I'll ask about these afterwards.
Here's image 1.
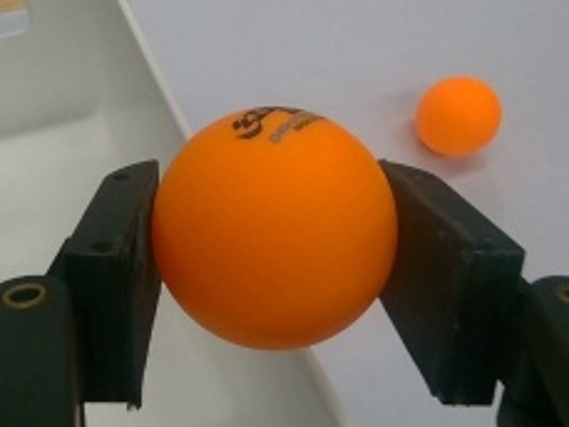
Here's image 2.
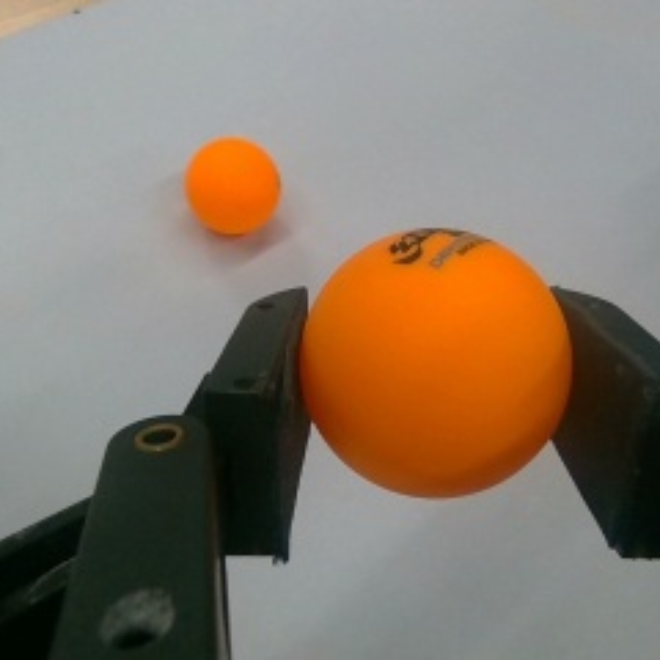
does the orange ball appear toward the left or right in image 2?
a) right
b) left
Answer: b
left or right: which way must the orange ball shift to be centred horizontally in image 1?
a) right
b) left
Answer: b
